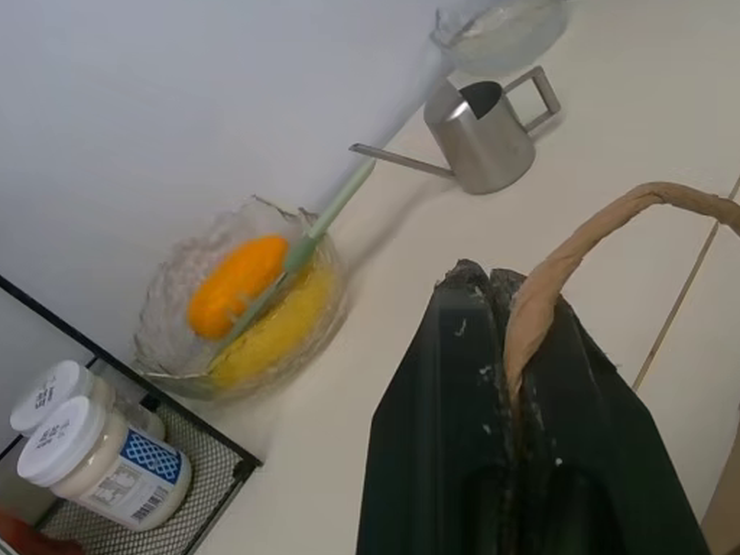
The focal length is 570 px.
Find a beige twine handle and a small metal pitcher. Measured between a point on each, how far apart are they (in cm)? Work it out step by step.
Beige twine handle: pixel (535, 299), depth ≈ 7.1 cm
Small metal pitcher: pixel (487, 148), depth ≈ 47.4 cm
Difference in the image plane ≈ 8.7 cm
Depth difference = 47.4 - 7.1 = 40.3 cm
Straight-line distance = sqrt(difference in the image plane^2 + depth difference^2) = sqrt(8.7^2 + 40.3^2) = 41.2 cm
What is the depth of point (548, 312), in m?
0.070
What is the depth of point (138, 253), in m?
0.516
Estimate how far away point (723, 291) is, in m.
0.317
